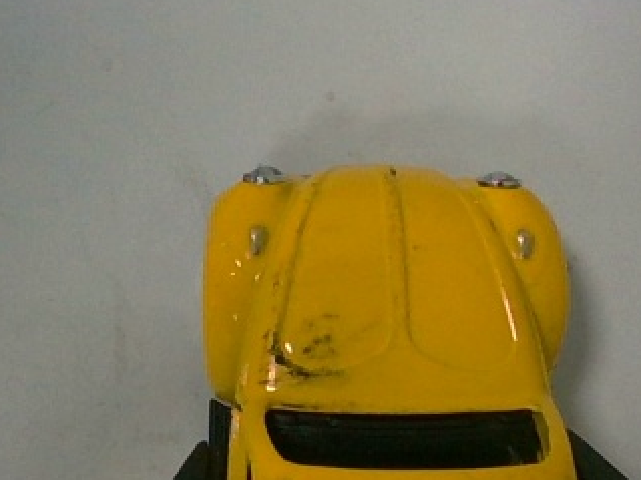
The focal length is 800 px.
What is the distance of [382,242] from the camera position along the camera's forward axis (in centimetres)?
9.4

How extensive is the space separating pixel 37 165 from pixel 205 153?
2.6 centimetres

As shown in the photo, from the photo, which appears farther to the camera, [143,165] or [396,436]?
[143,165]

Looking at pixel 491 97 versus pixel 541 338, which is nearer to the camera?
pixel 541 338

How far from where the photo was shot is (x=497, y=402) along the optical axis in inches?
3.40

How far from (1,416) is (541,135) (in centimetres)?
9.4

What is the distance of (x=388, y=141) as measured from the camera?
5.09 inches

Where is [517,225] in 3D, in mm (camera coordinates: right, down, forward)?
(25, -2, 101)

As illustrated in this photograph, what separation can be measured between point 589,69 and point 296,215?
6.7 cm

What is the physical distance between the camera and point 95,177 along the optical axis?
0.12 metres

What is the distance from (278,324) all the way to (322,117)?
50 millimetres

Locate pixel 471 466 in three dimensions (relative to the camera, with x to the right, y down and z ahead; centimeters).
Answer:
(1.5, 2.3, 8.2)

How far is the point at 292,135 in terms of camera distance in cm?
12.8

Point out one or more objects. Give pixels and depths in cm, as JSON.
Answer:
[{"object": "toy", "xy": [394, 450], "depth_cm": 8.2}]

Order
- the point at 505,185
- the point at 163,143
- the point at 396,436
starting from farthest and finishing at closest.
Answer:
the point at 163,143 → the point at 505,185 → the point at 396,436

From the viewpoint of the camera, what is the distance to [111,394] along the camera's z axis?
4.51 inches

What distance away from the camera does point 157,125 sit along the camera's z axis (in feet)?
0.41

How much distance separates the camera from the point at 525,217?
0.10m
